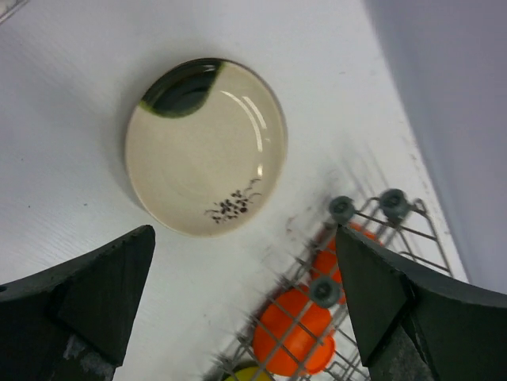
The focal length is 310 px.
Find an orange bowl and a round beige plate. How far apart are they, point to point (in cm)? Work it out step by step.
Orange bowl: at (293, 301), depth ≈ 36.4 cm
Round beige plate: at (207, 143), depth ≈ 28.3 cm
Gap across the image ≈ 19.4 cm
Depth gap = 36.4 - 28.3 = 8.1 cm
Straight-line distance = sqrt(gap across the image^2 + depth gap^2) = sqrt(19.4^2 + 8.1^2) = 21.0 cm
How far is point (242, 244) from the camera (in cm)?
33.6
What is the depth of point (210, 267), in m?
0.320
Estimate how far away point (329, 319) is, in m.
0.375
